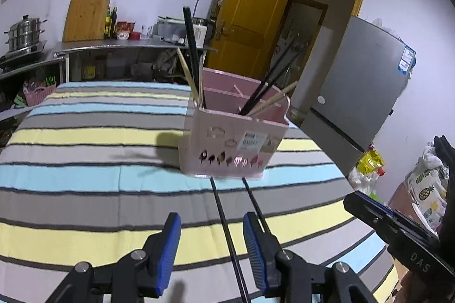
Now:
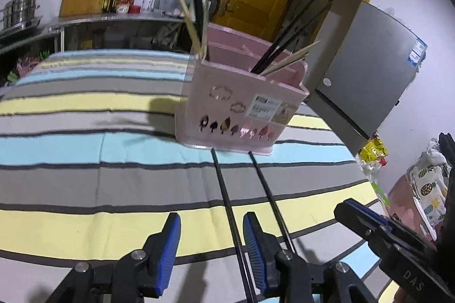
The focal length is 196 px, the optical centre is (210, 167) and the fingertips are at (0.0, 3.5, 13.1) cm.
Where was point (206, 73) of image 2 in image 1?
[203, 117]
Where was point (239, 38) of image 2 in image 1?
[230, 79]
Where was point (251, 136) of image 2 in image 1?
[244, 165]
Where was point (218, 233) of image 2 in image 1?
[217, 246]
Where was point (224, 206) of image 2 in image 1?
[221, 224]
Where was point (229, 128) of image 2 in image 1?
[224, 159]
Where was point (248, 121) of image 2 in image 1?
[240, 153]
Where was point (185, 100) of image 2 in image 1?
[187, 136]
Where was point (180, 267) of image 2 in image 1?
[183, 272]
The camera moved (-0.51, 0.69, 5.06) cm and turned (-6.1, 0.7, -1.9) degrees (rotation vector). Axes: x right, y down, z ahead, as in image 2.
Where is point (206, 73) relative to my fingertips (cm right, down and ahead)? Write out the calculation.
Same point in image 1: (203, 117)
Lens distortion: too large to triangulate
Estimated depth ≈ 17.8 cm
Right of the camera ≈ -0.4 cm
Down from the camera ≈ -9.3 cm
From the fingertips = (right, down, depth) - fingertips = (-0.4, -9.3, 17.8) - (0.0, 3.5, 13.1) = (-0.4, -12.8, 4.7) cm
If I closed now, would that point be between the fingertips? no
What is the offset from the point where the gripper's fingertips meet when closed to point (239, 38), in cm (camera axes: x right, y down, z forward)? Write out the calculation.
Same point in image 1: (230, 79)
Lens distortion: too large to triangulate
Estimated depth ≈ 22.8 cm
Right of the camera ≈ 3.9 cm
Down from the camera ≈ -18.0 cm
From the fingertips = (right, down, depth) - fingertips = (3.9, -18.0, 22.8) - (0.0, 3.5, 13.1) = (3.9, -21.5, 9.7) cm
If I closed now, would that point be between the fingertips? no
